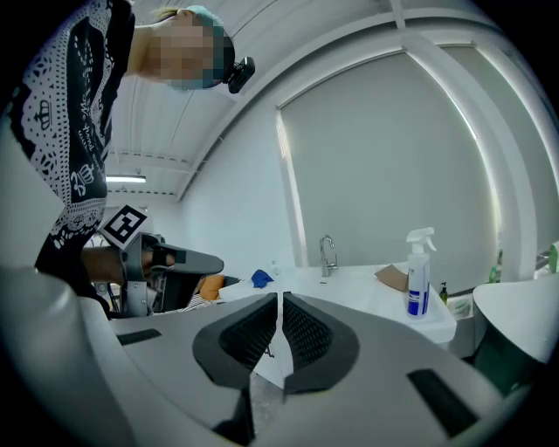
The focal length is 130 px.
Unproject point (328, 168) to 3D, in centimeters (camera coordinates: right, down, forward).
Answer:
(39.9, -49.0, 96.1)

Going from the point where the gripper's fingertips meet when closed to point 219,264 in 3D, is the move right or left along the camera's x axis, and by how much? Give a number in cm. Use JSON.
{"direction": "left", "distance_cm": 8.9}

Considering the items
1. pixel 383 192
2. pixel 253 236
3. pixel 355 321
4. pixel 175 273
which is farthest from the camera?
pixel 253 236

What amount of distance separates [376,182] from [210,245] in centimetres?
230.1

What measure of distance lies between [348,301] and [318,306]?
1.626 ft

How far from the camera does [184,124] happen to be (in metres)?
1.421

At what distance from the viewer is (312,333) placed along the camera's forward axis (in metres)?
0.065

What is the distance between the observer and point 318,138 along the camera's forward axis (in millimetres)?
996

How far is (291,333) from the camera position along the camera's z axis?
83 millimetres

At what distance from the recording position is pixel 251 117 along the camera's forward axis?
132.1 centimetres

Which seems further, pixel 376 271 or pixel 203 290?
pixel 203 290

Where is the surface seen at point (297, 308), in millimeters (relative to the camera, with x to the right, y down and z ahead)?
(12, 55, 81)

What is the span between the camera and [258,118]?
1242 mm

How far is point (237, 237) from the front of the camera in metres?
1.485

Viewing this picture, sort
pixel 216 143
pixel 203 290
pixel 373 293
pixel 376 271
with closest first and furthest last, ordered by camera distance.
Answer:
pixel 373 293 → pixel 376 271 → pixel 203 290 → pixel 216 143

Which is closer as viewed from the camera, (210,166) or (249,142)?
(249,142)

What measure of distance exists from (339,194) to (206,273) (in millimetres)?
993

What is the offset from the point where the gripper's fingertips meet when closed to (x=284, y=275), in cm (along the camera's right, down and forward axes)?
(4.5, 30.6, 85.8)

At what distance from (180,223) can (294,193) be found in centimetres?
388.8

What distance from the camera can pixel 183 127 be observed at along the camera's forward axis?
4.845 ft

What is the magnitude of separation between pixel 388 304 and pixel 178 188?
15.305 ft

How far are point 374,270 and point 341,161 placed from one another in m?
0.803

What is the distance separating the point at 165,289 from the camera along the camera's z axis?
0.150 m

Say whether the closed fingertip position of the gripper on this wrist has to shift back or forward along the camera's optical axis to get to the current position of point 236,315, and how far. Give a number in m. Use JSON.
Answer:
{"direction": "back", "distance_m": 0.039}

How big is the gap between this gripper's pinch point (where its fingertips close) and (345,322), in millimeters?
64

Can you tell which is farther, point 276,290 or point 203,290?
point 203,290

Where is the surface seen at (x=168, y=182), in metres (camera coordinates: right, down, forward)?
(-2.997, -1.236, 2.787)
